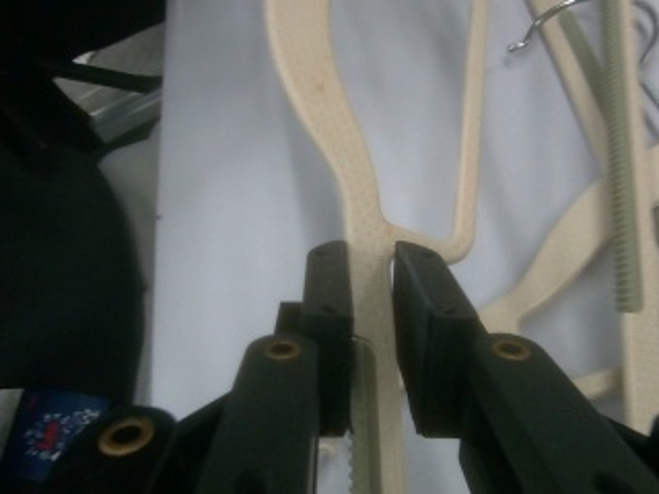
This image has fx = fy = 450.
Input: Who's farther from the camera here, the spot at pixel (91, 470) or the spot at pixel (349, 392)?
Output: the spot at pixel (349, 392)
Input: Is it the spot at pixel (79, 301) or the spot at pixel (268, 165) that's closer to the camera?
Output: the spot at pixel (268, 165)
Input: Tell me the distance from the viewpoint to the spot at pixel (544, 83).
Output: 18.3 cm
